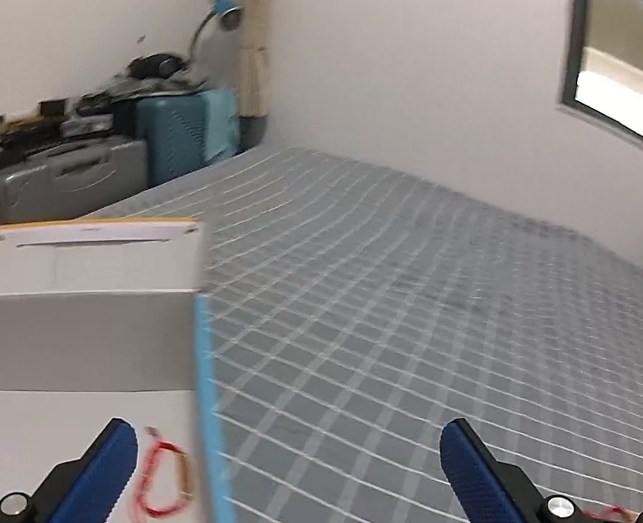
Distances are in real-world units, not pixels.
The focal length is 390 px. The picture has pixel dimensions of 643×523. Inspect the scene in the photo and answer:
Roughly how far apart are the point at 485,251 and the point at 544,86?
23.36 inches

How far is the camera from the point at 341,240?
83.7 cm

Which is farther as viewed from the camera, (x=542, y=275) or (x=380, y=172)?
(x=380, y=172)

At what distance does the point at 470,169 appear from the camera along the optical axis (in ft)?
3.793

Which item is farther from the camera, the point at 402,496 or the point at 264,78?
the point at 264,78

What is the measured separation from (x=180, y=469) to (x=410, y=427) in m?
0.239

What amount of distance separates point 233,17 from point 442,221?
3.166 ft

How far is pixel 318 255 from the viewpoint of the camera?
0.750 m

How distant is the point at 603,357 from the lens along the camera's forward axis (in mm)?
593

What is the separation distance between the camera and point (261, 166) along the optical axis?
116.8cm

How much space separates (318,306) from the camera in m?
0.579

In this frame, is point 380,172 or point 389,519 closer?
point 389,519

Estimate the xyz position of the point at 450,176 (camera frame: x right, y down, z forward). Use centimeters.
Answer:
(41.8, -28.3, 119.1)

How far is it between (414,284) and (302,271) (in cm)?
21.1

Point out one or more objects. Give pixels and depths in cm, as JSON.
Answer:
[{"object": "box", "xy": [51, 318], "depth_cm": 28.7}, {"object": "bed", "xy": [408, 299], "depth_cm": 65.1}]

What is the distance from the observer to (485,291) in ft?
2.409

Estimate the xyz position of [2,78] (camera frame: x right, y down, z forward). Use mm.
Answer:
(-815, -533, 677)

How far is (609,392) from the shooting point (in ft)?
1.632
